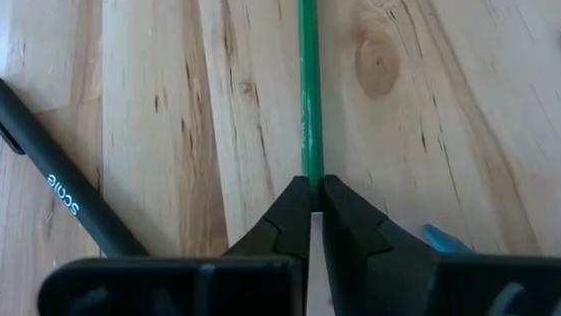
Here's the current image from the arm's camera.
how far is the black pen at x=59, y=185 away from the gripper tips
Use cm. about 9.1 centimeters
